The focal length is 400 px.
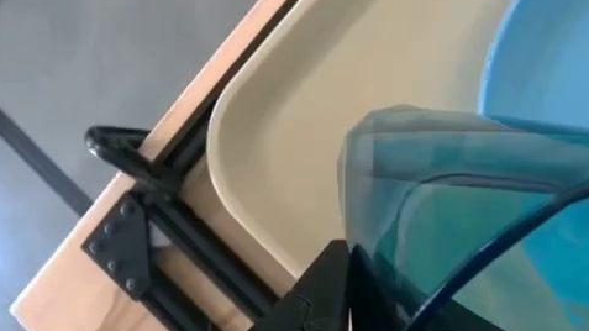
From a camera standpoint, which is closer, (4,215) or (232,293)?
(232,293)

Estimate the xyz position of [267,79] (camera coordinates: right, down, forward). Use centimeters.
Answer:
(-2.0, -6.4, 30.6)

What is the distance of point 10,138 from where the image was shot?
5.163 ft

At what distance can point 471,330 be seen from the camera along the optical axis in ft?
0.189

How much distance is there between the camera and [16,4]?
155.6 cm

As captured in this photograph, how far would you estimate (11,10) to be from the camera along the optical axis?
156.3cm

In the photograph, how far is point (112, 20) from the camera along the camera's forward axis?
57.04 inches

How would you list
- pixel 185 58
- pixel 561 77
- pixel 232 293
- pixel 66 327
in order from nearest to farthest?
pixel 561 77 < pixel 232 293 < pixel 66 327 < pixel 185 58

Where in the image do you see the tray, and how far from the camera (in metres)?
(288, 122), 0.314 metres

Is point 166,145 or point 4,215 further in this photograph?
point 4,215

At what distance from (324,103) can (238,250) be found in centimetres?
13.5

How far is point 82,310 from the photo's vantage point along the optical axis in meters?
0.360

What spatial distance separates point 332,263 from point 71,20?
170.9cm

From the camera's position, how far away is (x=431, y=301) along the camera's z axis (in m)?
0.067

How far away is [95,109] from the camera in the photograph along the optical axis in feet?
4.827

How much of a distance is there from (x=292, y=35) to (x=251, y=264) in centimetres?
18.0

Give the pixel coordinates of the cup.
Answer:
[499, 229]

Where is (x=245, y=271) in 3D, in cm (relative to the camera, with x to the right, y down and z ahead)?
(-3.9, 8.4, 31.8)

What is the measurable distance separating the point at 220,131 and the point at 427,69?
0.159 meters
